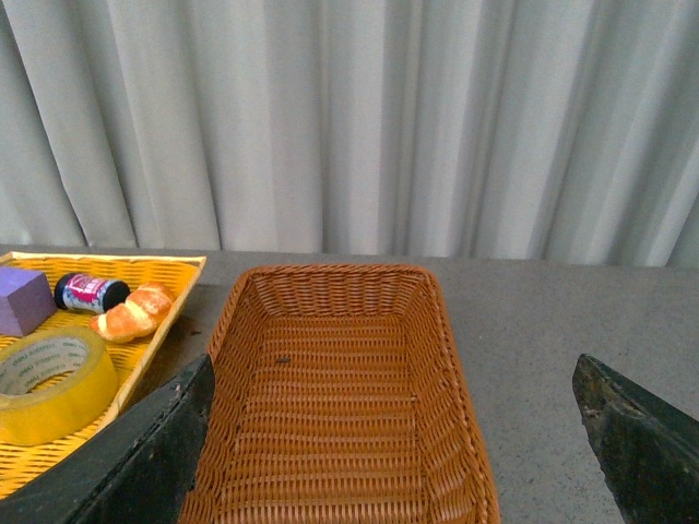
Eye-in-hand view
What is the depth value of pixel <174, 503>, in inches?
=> From the lens, pixel <174, 503> is about 3.2 inches away.
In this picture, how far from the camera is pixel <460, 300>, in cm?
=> The camera sees pixel <460, 300> at a depth of 62.6 centimeters.
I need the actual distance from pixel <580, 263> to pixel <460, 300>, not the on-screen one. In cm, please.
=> The distance of pixel <580, 263> from pixel <460, 300> is about 26.0 centimeters.
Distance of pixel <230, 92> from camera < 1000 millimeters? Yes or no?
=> yes
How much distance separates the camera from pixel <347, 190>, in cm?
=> Pixel <347, 190> lies at roughly 70.0 centimeters from the camera.
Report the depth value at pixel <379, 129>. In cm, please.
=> The range from the camera to pixel <379, 129> is 63.1 centimeters.
